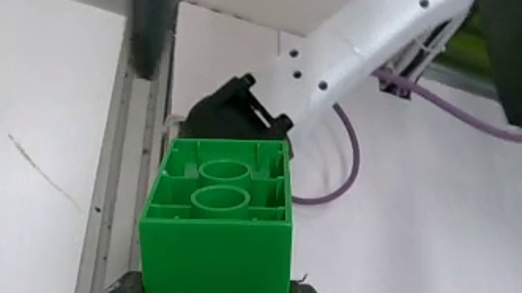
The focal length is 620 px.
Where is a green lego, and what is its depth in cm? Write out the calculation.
Position in the image: (215, 222)
Edges: (141, 218), (290, 218)
Size in the image = 290 − 141 = 149 px
Actual size ≈ 3.1 cm
Distance from the camera = focal length × actual size ÷ size in the image = 620 × 3.1 ÷ 149 = 12.9 cm
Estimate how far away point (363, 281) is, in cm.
63.5
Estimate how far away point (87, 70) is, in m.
0.653
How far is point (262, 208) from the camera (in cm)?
12.9
